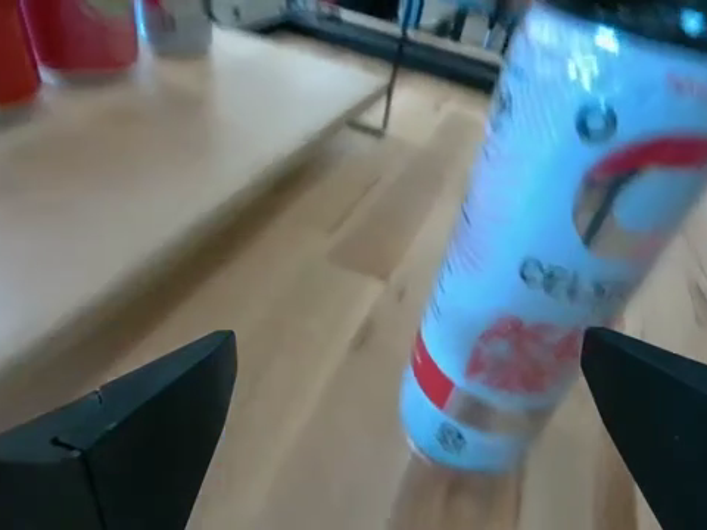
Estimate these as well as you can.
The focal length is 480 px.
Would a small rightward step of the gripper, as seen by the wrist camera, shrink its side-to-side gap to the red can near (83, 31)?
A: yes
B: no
B: no
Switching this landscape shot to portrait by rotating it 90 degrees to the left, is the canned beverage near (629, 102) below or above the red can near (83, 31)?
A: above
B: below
A: above
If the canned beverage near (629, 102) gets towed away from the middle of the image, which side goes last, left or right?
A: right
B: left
B: left
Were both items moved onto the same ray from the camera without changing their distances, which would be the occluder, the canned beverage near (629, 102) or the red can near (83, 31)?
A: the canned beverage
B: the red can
A: the canned beverage
